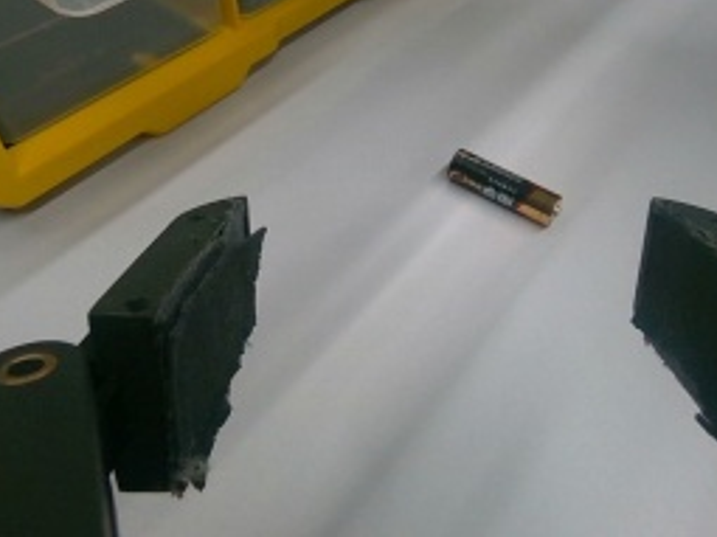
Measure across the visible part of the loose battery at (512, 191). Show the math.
Physical size: about 5.2 cm
Edges: (450, 160), (558, 214)
Size in pixels = sqrt((558 - 450)^2 + (214 - 160)^2) = 121 px
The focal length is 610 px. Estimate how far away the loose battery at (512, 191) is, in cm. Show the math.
Distance = focal length * physical size / size in pixels = 610 * 5.2 / 121 = 26.2 cm
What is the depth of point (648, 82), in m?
0.334
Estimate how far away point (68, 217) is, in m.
0.249
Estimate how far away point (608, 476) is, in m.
0.194
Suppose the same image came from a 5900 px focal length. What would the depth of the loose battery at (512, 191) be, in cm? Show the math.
Distance = focal length * physical size / size in pixels = 5900 * 5.2 / 121 = 253.6 cm
